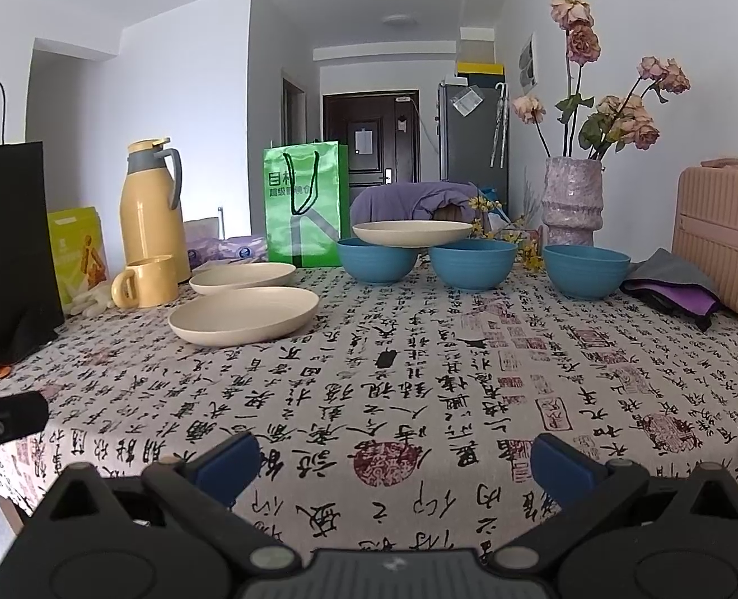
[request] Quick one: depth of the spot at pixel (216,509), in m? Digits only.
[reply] 0.066
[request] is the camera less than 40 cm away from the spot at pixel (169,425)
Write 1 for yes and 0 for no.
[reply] 1
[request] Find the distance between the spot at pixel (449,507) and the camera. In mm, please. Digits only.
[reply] 227
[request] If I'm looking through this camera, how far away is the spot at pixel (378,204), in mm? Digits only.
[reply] 1501
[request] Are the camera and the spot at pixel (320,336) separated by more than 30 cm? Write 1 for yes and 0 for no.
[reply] 1
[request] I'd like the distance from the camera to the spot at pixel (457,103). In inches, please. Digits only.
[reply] 120.7
